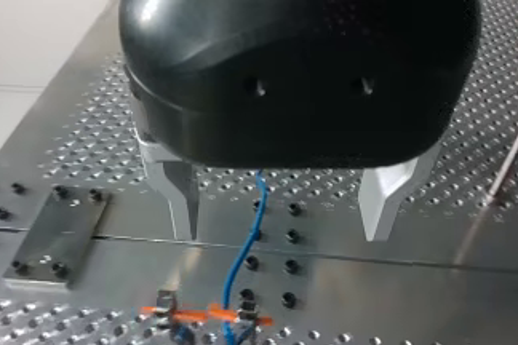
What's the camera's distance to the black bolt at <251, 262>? The camera is 368mm from the black bolt at <251, 262>.
